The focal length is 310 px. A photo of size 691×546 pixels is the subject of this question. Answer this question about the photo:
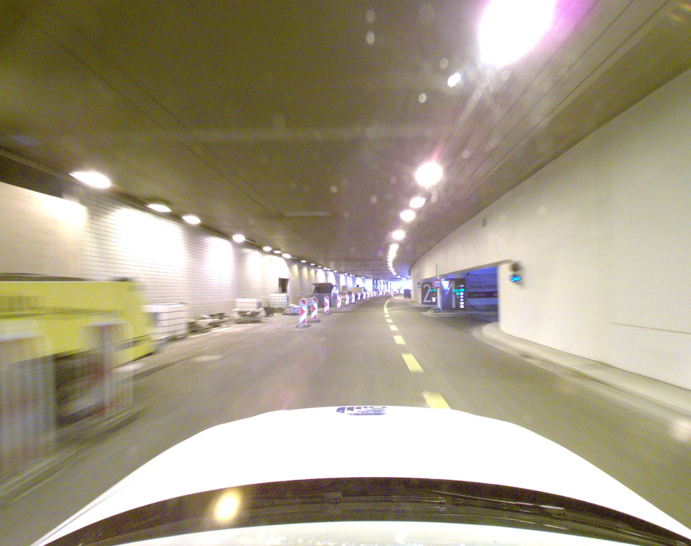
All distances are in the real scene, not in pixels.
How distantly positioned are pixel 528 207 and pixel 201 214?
11.2m

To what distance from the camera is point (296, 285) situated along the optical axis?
96.4 feet

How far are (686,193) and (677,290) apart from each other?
132 cm

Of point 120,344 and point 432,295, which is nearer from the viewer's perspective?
point 120,344

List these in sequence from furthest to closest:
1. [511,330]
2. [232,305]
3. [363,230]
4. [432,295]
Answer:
[432,295], [232,305], [363,230], [511,330]

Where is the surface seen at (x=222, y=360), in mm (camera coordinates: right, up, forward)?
(-2666, -1898, 6793)

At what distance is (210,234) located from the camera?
14907mm

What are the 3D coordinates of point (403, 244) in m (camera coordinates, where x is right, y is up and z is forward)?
(3.53, 1.68, 18.72)

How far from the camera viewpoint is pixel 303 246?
20600mm

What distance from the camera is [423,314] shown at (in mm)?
18756

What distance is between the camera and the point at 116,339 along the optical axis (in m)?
3.64

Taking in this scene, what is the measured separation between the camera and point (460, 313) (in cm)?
1801

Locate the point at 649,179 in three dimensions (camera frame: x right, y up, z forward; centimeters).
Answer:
(467, 141, 466)

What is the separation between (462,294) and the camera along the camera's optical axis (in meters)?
19.0

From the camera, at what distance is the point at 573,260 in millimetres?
6444

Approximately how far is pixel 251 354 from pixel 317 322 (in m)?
7.70

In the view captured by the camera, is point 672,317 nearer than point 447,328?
Yes

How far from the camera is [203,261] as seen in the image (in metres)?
14.2

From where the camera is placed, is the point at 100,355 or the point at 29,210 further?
the point at 29,210

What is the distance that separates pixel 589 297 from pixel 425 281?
924 inches

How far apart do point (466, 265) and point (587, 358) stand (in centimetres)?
787

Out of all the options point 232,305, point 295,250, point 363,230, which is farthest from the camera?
point 295,250

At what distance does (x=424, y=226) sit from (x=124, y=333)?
1278cm
